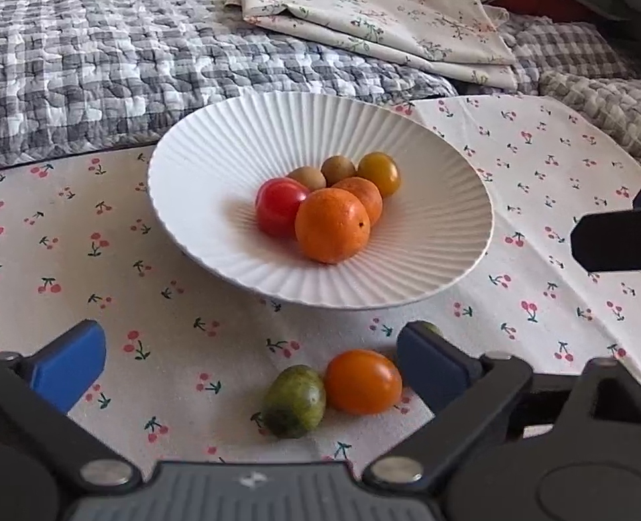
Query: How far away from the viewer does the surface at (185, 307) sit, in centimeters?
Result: about 25.8 centimeters
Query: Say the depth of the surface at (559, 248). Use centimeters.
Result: about 34.7 centimeters
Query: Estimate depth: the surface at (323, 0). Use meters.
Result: about 0.503 meters
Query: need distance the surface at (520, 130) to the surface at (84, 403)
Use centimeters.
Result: about 43.7 centimeters
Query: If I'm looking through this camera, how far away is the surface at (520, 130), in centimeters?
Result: about 44.8 centimeters
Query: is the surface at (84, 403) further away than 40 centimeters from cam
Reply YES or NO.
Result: NO
